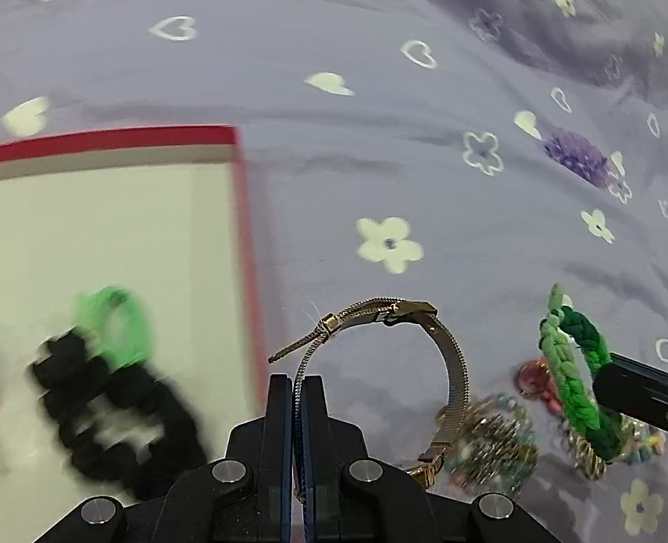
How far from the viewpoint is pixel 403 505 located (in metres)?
0.068

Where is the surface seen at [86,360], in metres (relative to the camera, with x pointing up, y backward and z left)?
(-0.036, -0.150, 0.101)

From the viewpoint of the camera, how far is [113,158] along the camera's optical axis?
23.6 cm

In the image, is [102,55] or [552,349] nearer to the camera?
[552,349]

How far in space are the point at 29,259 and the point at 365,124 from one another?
253mm

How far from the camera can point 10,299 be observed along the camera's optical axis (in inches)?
7.01

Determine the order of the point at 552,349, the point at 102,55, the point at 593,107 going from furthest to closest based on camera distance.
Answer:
the point at 593,107 > the point at 102,55 > the point at 552,349

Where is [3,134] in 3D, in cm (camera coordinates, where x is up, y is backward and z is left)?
(10.4, -22.9, 23.9)

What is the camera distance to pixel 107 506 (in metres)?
0.060

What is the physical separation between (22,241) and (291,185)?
172 mm

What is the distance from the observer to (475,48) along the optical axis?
43.6 cm

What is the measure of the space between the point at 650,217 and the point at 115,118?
0.681 meters

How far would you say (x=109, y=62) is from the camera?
27.2cm

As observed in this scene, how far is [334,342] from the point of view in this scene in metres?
0.216

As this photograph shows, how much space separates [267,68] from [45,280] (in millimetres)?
233

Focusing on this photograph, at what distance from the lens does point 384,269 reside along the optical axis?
252 millimetres

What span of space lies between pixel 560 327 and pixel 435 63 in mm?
346

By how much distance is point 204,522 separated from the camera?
60mm

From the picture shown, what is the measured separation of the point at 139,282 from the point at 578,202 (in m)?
0.386

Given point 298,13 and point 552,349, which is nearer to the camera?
point 552,349

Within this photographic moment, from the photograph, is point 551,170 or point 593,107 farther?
point 593,107

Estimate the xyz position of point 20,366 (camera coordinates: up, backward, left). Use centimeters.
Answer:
(-4.7, -16.2, 15.3)

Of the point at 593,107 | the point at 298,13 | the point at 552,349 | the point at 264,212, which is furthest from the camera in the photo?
the point at 593,107
